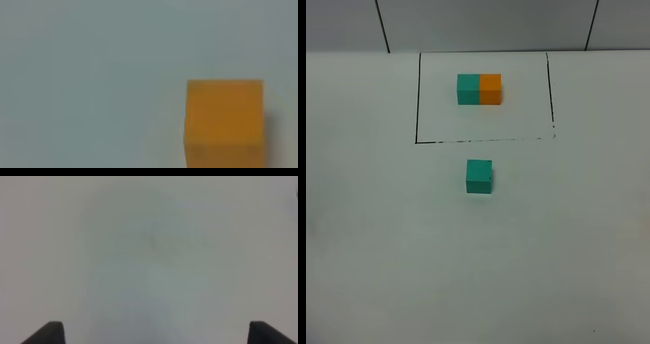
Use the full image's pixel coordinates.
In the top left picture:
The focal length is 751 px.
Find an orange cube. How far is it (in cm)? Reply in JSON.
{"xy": [226, 127], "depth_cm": 37.8}
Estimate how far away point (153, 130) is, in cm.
42.6
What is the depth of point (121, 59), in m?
0.46
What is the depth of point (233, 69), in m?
0.45
